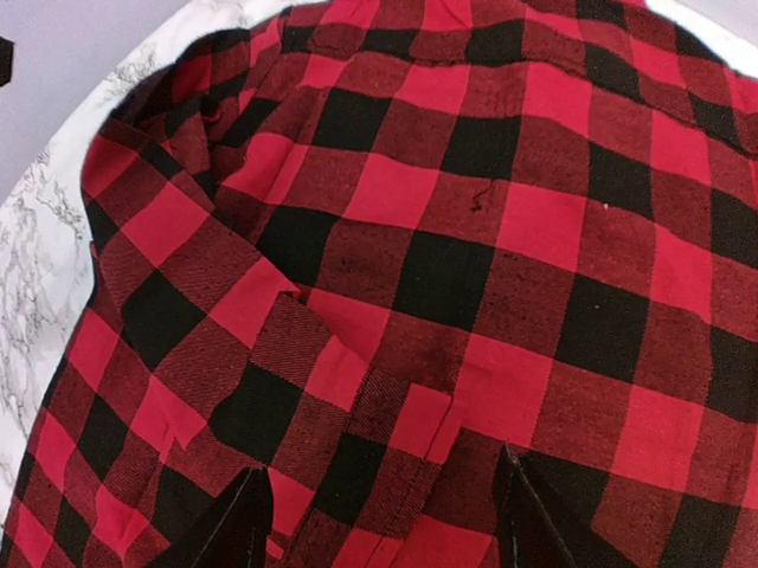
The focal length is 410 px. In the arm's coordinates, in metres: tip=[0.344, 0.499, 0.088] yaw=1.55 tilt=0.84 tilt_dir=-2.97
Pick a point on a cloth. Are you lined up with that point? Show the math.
Cloth: pixel (424, 255)
Spot straight below the gripper: (403, 467)
Gap right in the picture ≈ 0.011 m
Gap up in the picture ≈ 0.093 m
Picture right, in the arm's axes = (cos(yaw), sin(yaw)) = (cos(1.55), sin(1.55)) = (0.021, 1.000)
Picture up, in the arm's axes = (-sin(yaw), cos(yaw)) = (-1.000, 0.021)
Move = gap right × picture right + gap up × picture up = 0.011 × (0.021, 1.000) + 0.093 × (-1.000, 0.021) = (-0.093, 0.013) m
Target = tip + move = (0.344, 0.499) + (-0.093, 0.013) = (0.251, 0.512) m
Length of the move = √((-0.093)² + 0.013²) = 0.094 m
Lined up (within 0.02 m)? 0.094 ≥ 0.02, so no
